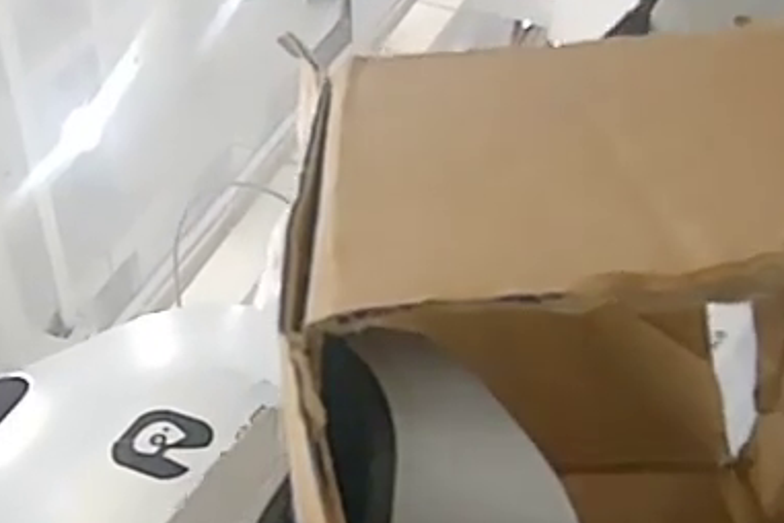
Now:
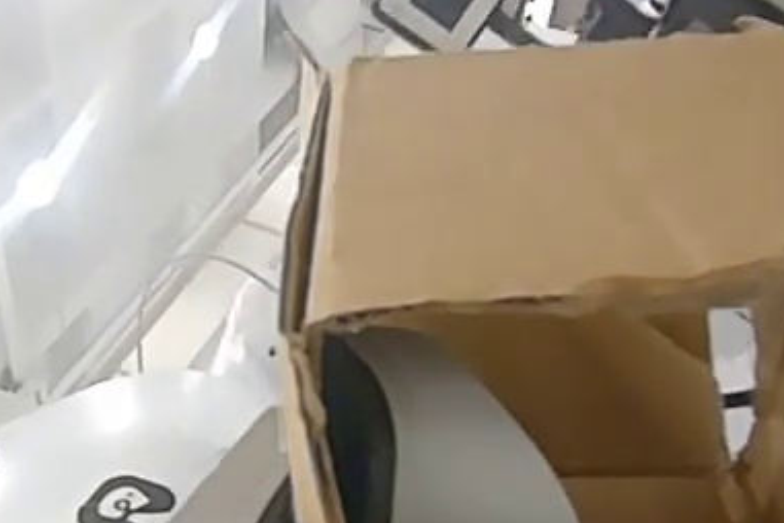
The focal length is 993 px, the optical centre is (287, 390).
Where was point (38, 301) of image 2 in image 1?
[86, 246]
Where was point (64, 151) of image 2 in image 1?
[108, 95]
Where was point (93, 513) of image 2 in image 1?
[128, 448]
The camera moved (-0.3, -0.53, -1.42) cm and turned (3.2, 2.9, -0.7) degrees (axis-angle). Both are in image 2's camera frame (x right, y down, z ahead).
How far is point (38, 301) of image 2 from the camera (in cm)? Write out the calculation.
Same point in image 1: (86, 246)
Lens distortion: small
With the camera's turn undone = (86, 246) rotated by (-3.2, -2.9, 0.7) degrees = (36, 298)
Disparity in y = 298 - 301 = -3 px, too small to triangulate
Depth ≈ 500.7 cm
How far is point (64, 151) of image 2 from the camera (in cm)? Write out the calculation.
Same point in image 1: (108, 95)
Lens distortion: small
With the camera's turn undone = (108, 95) rotated by (-3.2, -2.9, 0.7) degrees = (62, 149)
Disparity in x = 62 - 64 = -2 px, too small to triangulate
Depth ≈ 481.8 cm
